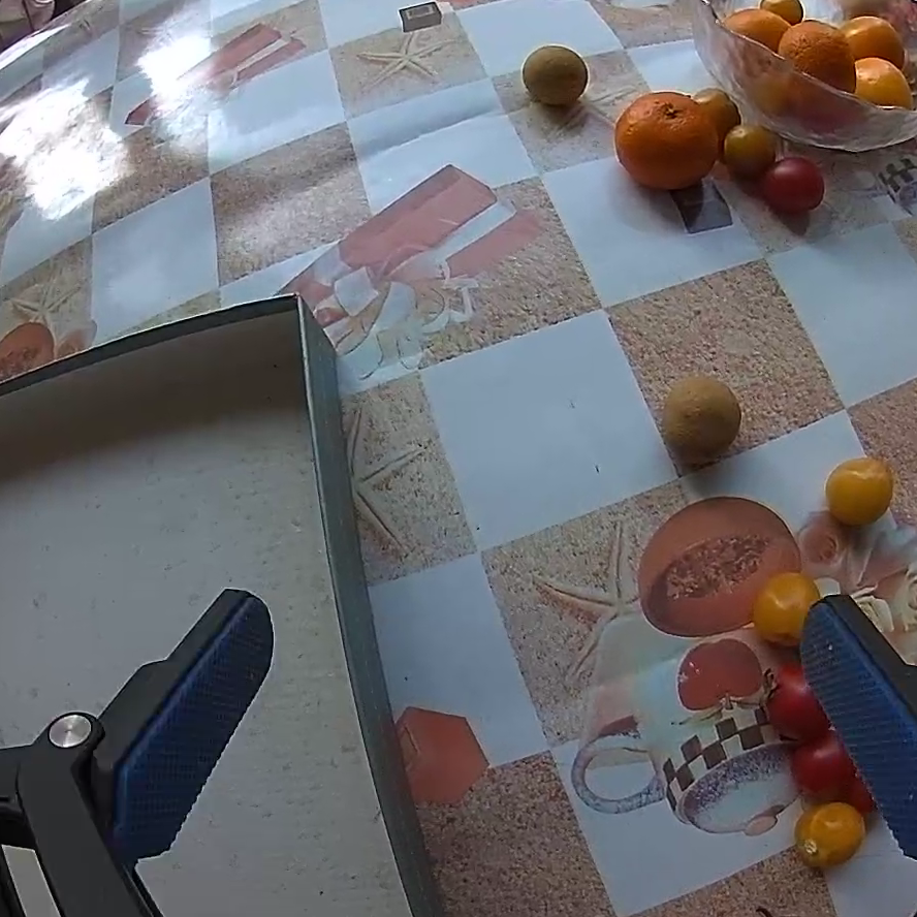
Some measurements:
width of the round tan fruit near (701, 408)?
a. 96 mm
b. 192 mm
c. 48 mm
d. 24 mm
d
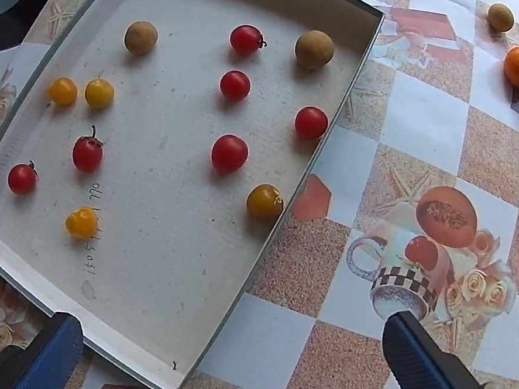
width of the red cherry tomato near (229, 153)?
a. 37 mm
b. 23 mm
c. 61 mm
b
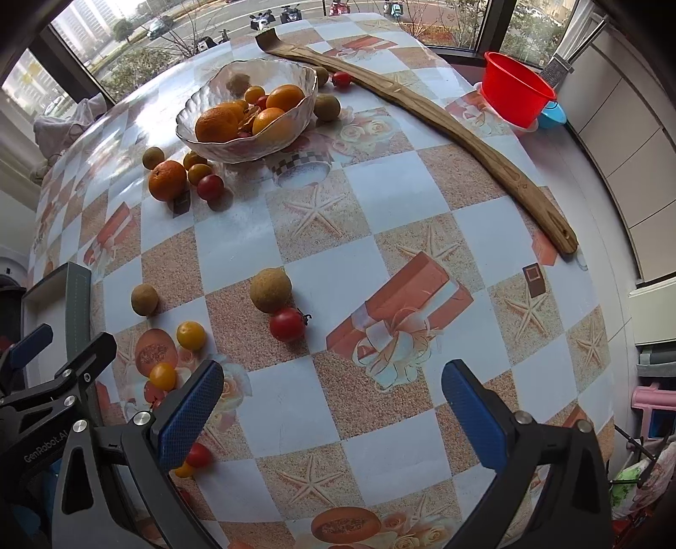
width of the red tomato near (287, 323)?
23 mm
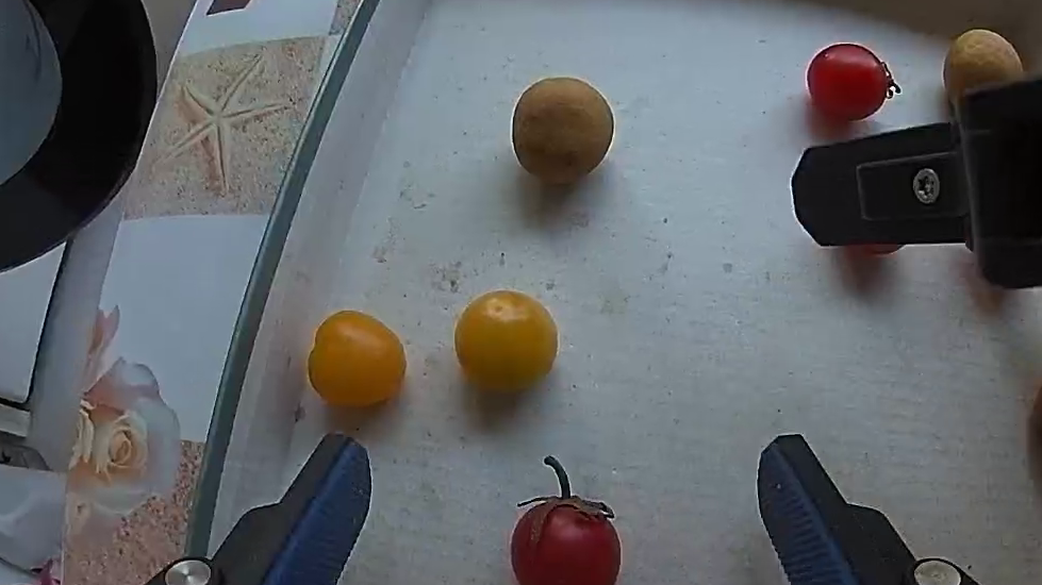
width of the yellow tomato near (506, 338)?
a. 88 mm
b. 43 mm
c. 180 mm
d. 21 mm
d
